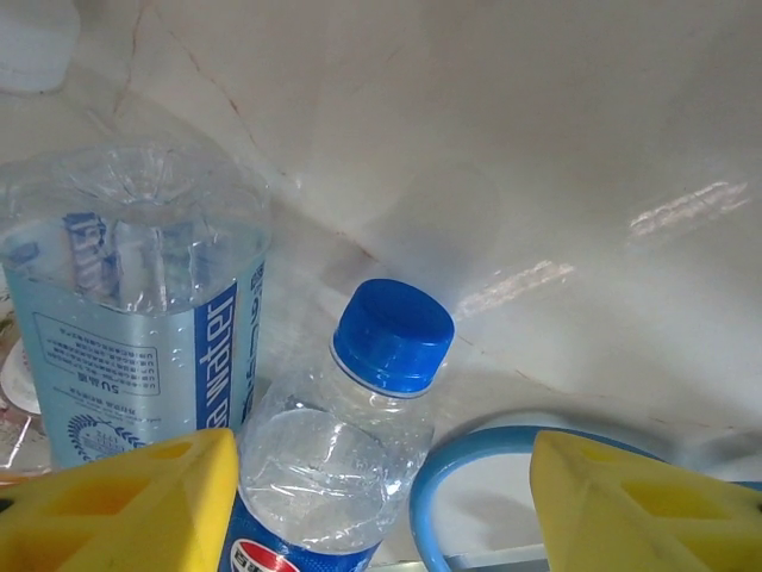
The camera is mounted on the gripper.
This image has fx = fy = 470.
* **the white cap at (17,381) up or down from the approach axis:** Down.
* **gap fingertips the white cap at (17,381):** 14cm.
